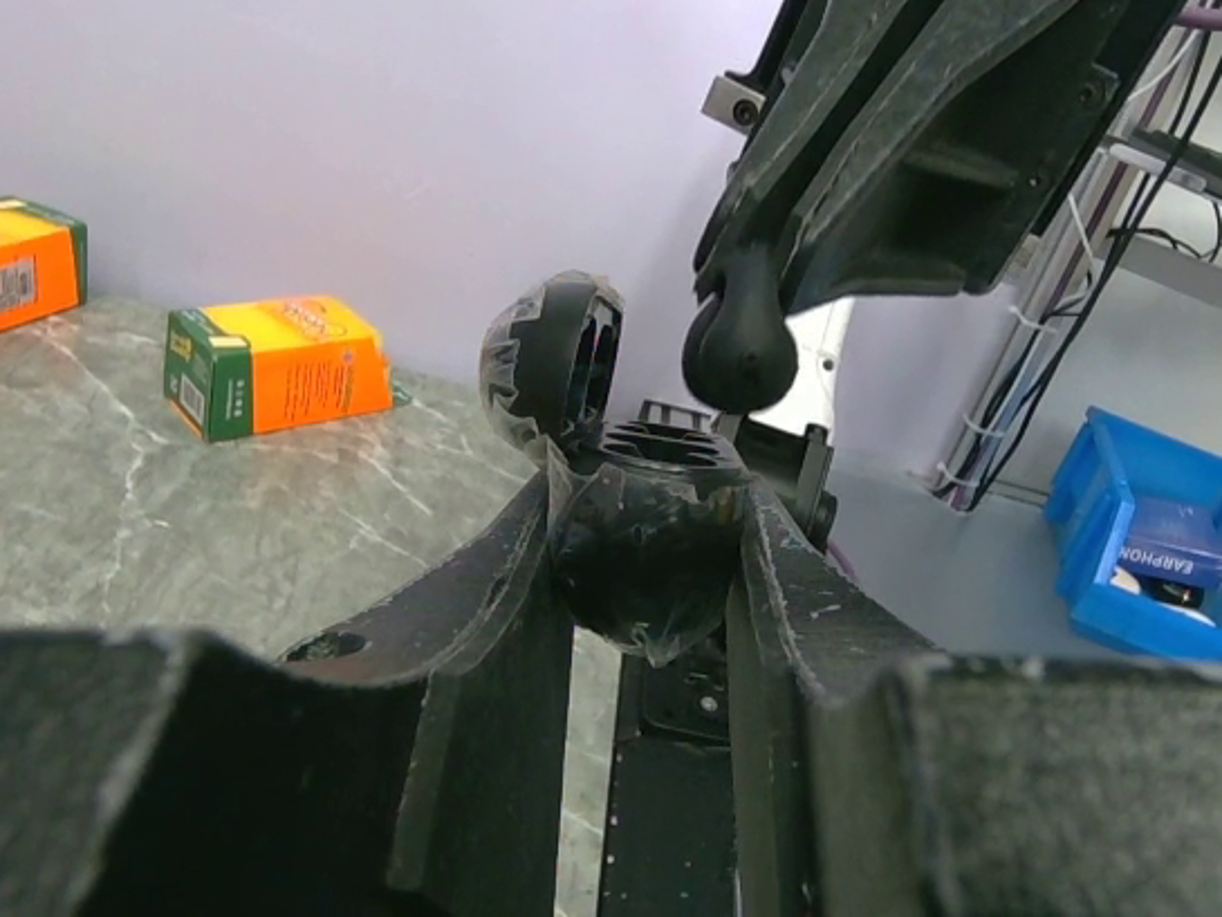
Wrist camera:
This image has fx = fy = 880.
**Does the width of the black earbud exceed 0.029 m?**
no

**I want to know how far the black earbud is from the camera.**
0.114 m or so.

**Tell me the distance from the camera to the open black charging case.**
The camera is 0.107 m from the open black charging case.

